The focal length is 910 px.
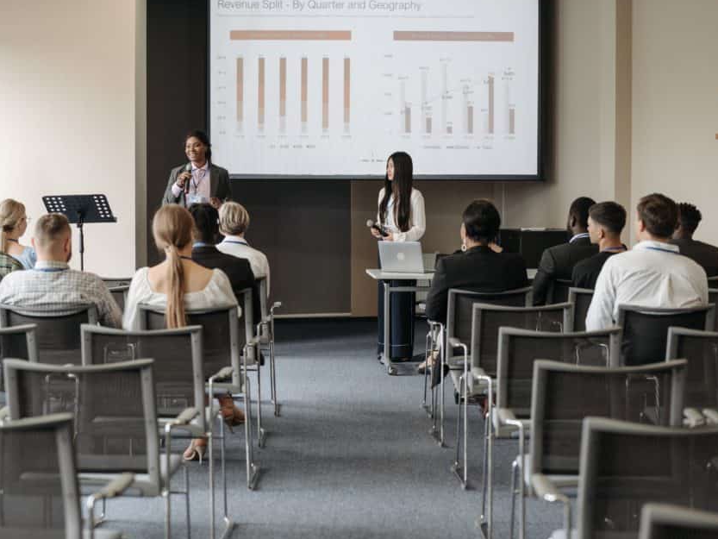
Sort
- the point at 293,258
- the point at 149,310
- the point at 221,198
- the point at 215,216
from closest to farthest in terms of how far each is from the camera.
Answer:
the point at 149,310 < the point at 215,216 < the point at 221,198 < the point at 293,258

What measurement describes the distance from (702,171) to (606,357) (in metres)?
4.41

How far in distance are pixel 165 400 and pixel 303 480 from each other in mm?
1264

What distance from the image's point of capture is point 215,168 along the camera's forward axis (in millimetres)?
7156

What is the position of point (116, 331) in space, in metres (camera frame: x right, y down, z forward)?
(-0.79, 0.20, 2.94)

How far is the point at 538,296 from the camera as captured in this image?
16.0 feet

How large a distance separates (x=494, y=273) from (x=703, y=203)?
316 centimetres

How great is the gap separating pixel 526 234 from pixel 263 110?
2675 mm

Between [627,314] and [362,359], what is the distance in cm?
408

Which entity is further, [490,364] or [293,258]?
[293,258]

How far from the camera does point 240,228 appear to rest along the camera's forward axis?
530cm

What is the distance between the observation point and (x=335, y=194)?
9.50 meters

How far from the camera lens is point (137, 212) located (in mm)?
8027

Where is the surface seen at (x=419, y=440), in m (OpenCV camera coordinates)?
(0.33, 0.92, 4.93)

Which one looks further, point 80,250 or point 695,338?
point 80,250

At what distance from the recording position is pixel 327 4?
8.49m

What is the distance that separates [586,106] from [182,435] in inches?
222

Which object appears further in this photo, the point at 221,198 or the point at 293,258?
the point at 293,258

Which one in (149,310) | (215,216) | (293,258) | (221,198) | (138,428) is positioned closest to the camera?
(138,428)

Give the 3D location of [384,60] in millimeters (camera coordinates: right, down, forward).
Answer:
(242, -1960, 8580)

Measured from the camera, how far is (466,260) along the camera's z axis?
456 centimetres

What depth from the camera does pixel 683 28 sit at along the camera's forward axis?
7212mm

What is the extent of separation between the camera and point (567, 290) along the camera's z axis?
16.0ft
